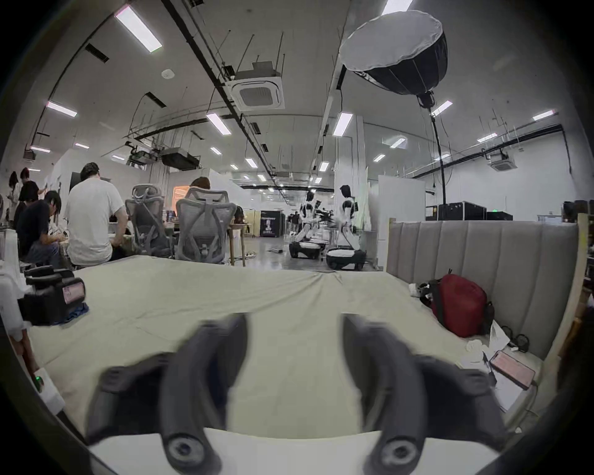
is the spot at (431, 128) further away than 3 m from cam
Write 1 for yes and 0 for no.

1

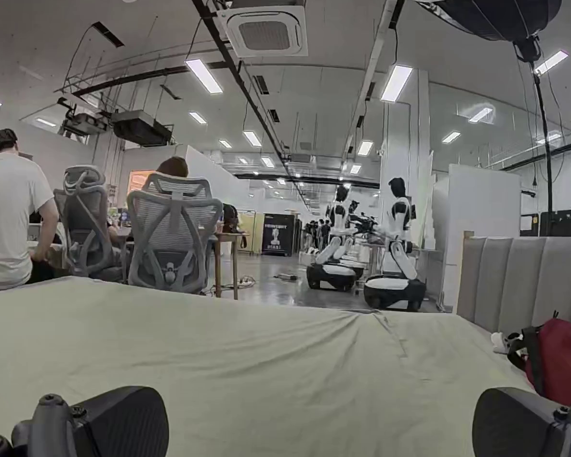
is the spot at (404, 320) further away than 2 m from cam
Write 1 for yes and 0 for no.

0

